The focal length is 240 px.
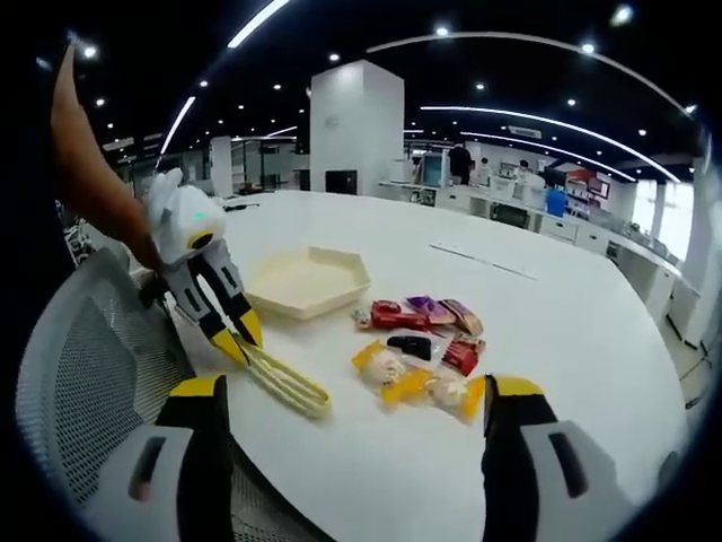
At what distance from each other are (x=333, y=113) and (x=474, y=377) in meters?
3.532

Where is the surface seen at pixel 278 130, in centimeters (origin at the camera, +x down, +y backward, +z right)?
(-372.0, -511.7, -203.2)

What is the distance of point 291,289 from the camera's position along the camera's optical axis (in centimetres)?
38.4

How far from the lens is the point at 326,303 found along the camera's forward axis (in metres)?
0.310

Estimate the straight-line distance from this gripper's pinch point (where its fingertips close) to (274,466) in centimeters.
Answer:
12.4

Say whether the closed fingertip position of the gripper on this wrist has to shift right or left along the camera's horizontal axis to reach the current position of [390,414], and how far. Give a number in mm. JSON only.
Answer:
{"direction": "right", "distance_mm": 20}

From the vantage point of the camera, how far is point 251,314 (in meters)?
0.241

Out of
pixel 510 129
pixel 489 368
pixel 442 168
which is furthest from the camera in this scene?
pixel 510 129

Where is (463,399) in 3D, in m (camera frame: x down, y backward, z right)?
(0.117, -0.185, 0.100)

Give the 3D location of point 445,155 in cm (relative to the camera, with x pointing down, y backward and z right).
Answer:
(-125.7, -217.1, 93.6)

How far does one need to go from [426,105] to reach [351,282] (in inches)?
214.56

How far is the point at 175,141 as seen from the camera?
4.061 metres

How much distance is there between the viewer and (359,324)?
0.997 feet

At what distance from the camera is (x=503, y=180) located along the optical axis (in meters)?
1.909

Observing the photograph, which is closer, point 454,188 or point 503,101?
point 454,188

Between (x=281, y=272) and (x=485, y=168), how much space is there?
6263mm

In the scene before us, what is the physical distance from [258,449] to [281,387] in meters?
0.070

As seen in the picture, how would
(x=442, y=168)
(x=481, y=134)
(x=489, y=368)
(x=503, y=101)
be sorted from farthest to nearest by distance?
(x=481, y=134)
(x=503, y=101)
(x=442, y=168)
(x=489, y=368)

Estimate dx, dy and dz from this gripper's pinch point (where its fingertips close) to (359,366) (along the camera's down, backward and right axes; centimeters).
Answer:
(4.1, -10.7, -0.8)

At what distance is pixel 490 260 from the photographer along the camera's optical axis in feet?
1.740

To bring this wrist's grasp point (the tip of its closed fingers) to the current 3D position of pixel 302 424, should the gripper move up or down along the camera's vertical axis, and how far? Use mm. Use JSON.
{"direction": "down", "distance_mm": 77}

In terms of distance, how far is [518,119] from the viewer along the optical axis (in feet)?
12.156

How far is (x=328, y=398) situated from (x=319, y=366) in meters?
0.054

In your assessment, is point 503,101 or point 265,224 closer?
point 265,224

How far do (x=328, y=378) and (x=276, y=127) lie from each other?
644.6cm

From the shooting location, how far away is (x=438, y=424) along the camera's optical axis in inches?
6.89

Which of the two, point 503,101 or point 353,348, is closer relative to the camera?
point 353,348
